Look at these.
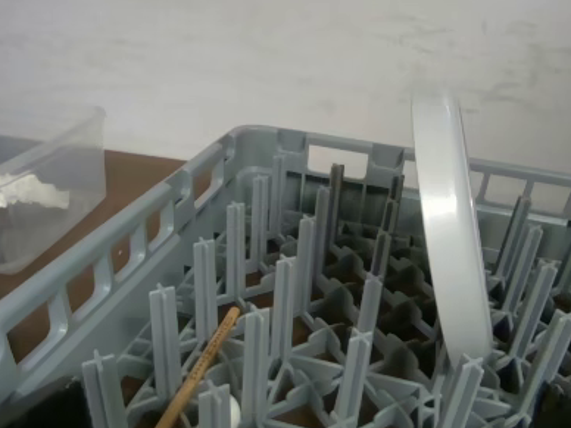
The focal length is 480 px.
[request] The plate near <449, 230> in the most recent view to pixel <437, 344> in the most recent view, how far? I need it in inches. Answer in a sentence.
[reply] The vector from the plate near <449, 230> in the most recent view to pixel <437, 344> in the most recent view has a length of 5 inches.
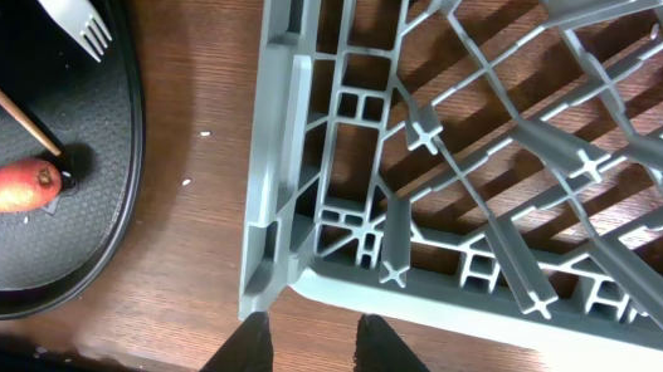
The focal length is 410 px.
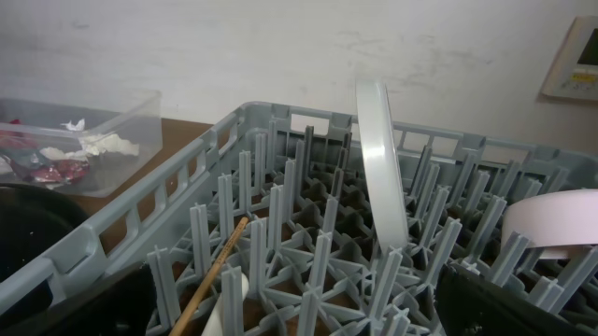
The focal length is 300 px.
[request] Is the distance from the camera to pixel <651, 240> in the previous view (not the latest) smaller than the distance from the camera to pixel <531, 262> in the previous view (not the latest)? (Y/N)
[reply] N
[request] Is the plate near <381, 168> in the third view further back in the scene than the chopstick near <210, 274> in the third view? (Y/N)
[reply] N
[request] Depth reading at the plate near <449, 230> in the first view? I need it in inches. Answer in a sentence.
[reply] The plate near <449, 230> in the first view appears at a camera distance of 9 inches.
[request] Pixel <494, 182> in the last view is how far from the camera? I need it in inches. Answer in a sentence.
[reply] Relative to the camera, pixel <494, 182> in the last view sits at a depth of 17 inches.
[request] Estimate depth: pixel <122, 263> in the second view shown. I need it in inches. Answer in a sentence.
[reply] The camera sees pixel <122, 263> in the second view shown at a depth of 12 inches.
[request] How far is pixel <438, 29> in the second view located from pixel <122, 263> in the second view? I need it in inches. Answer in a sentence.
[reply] distance from pixel <438, 29> in the second view to pixel <122, 263> in the second view is roughly 10 inches
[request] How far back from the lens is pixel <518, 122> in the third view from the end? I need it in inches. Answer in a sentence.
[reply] The range from the camera to pixel <518, 122> in the third view from the end is 22 inches.
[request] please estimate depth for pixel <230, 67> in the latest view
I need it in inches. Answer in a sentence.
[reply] Along the camera's viewing axis, pixel <230, 67> in the latest view is 23 inches out.
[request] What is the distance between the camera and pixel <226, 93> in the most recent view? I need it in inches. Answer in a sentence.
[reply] Pixel <226, 93> in the most recent view lies at roughly 24 inches from the camera.
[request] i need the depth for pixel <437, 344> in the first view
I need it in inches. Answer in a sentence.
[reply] In camera coordinates, pixel <437, 344> in the first view has a depth of 13 inches.
